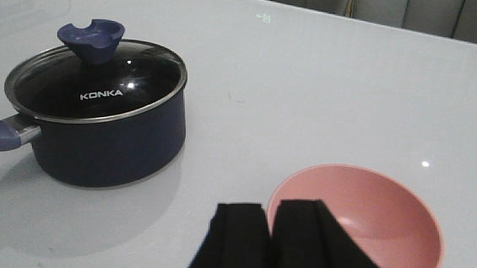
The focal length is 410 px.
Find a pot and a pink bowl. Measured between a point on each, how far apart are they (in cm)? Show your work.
Pot: at (97, 100), depth: about 37.8 cm
Pink bowl: at (382, 216), depth: about 37.0 cm
Gap across the image: about 27.6 cm
Depth gap = 37.8 - 37.0 = 0.8 cm
Straight-line distance = sqrt(gap across the image^2 + depth gap^2) = sqrt(27.6^2 + 0.8^2) = 27.6 cm
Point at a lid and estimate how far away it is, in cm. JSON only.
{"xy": [56, 87], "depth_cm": 39.0}
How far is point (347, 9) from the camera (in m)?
1.043
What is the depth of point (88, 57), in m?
0.399
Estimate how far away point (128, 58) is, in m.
0.438
